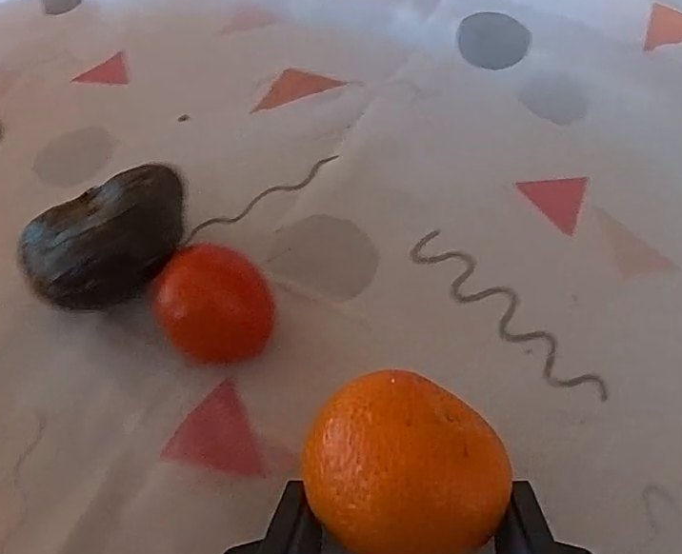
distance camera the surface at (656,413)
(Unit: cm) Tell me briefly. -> Looks like 13.6 cm.
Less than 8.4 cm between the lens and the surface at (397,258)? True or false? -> false
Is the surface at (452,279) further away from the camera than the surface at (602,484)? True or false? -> true
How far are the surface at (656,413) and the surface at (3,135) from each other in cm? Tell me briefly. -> Straight line: 25.0 cm.
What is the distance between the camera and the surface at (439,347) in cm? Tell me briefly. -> Roughly 15.0 cm.
